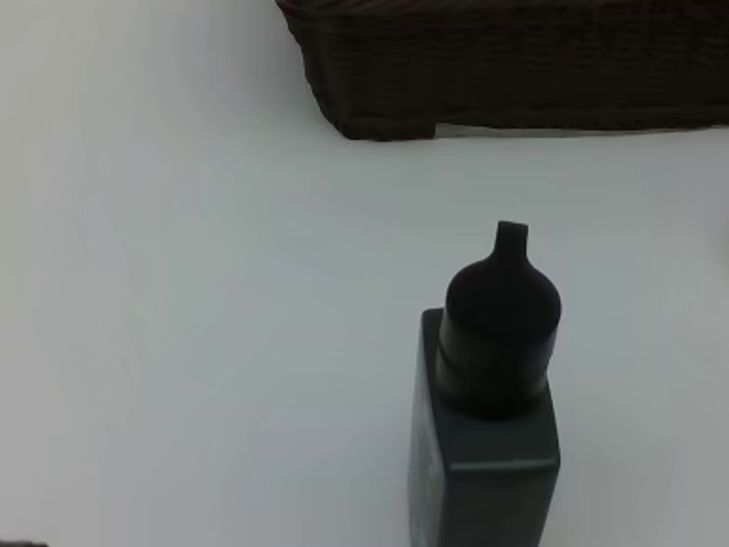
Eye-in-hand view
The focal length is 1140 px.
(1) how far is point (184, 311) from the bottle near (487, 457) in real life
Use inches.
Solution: around 8.2 in
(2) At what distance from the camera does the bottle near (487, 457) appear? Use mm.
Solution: around 292 mm
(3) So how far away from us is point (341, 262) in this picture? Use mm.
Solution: around 488 mm
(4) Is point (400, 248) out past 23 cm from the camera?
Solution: yep
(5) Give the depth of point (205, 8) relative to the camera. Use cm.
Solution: around 59.7 cm
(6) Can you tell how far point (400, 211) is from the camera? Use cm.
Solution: around 50.9 cm
